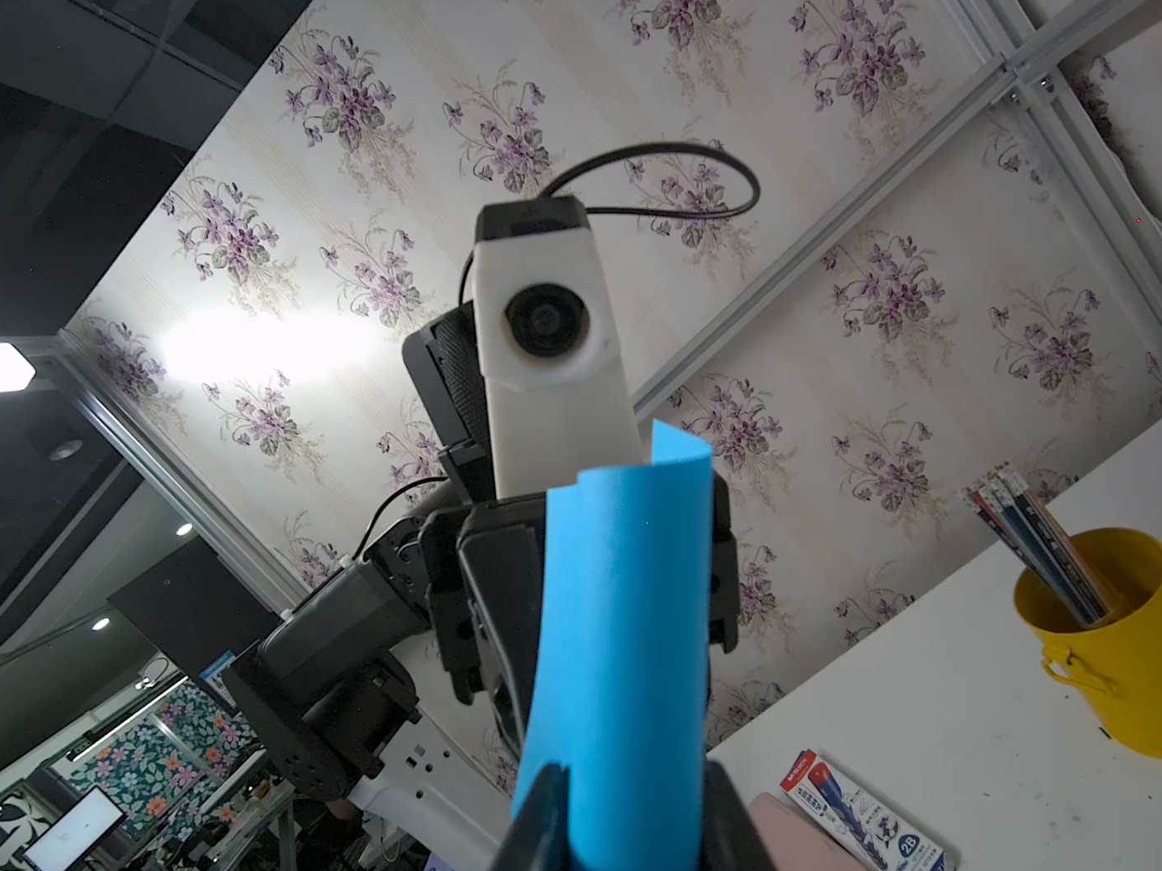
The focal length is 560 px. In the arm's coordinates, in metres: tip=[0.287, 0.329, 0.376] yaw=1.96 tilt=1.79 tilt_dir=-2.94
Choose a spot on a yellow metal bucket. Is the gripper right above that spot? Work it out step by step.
Yellow metal bucket: pixel (1137, 659)
Where the gripper would land: (623, 790)
Offset right in the picture ≈ 0.179 m
Offset up in the picture ≈ 0.242 m
Picture right, in the arm's axes = (cos(yaw), sin(yaw)) = (cos(1.96), sin(1.96)) = (-0.379, 0.925)
Picture up, in the arm's axes = (-sin(yaw), cos(yaw)) = (-0.925, -0.379)
Move = offset right · picture right + offset up · picture up = 0.179 · (-0.379, 0.925) + 0.242 · (-0.925, -0.379) = (-0.292, 0.074) m
Goal = tip + move = (0.287, 0.329) + (-0.292, 0.074) = (-0.005, 0.403) m
Distance to move = √((-0.292)² + 0.074²) = 0.301 m
Lined up (within 0.02 m)? 0.301 ≥ 0.02, so no
